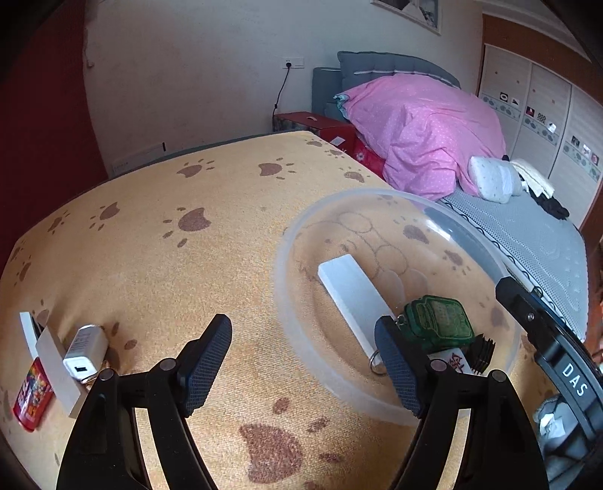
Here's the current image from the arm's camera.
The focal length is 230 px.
Query: Give me the range from the camera to the spot at pixel (x=140, y=381).
A. 4.2 cm
B. 6.2 cm
C. 9.3 cm
D. 2.8 cm
Result: B
Query: Distance between the spot at pixel (x=140, y=381) and the spot at pixel (x=340, y=170) please
A. 205.1 cm
B. 62.3 cm
C. 113.1 cm
D. 34.4 cm
Result: D
Query: I'd like the distance from the camera to the spot at pixel (x=225, y=71).
A. 106.0 cm
B. 209.3 cm
Result: A
Query: Taking depth into account, what's the distance between the spot at pixel (x=220, y=116) and the spot at pixel (x=225, y=71)?
A. 88.2 cm
B. 31.9 cm
C. 44.8 cm
D. 62.8 cm
Result: B
Query: Estimate how far the spot at pixel (x=298, y=94) lies from the spot at pixel (x=492, y=309) in the physical scene.
A. 72.0 cm
B. 111.5 cm
C. 172.4 cm
Result: C
Query: For the spot at pixel (x=168, y=248) and the spot at pixel (x=298, y=94), whose distance to the camera is larger?
A. the spot at pixel (x=168, y=248)
B. the spot at pixel (x=298, y=94)
Result: B
